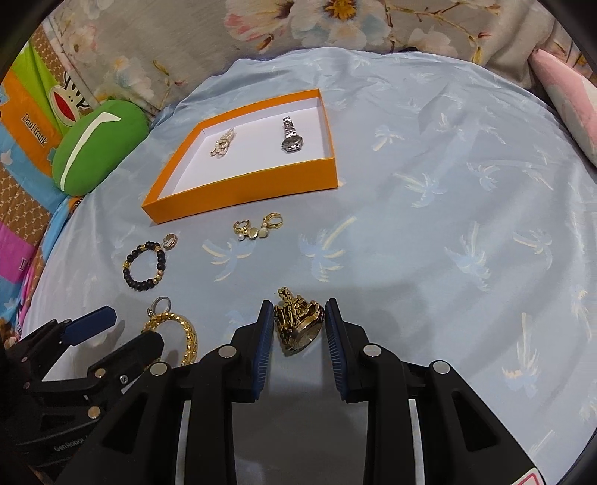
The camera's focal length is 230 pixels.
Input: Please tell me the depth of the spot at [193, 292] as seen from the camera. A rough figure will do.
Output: Approx. 17cm
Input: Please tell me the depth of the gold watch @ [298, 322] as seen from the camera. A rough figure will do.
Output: Approx. 12cm
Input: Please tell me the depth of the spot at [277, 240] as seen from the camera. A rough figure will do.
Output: Approx. 18cm
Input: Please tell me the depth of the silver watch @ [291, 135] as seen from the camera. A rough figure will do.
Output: Approx. 25cm
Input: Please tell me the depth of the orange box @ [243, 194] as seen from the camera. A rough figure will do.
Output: Approx. 20cm
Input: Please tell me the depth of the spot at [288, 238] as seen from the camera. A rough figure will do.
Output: Approx. 17cm
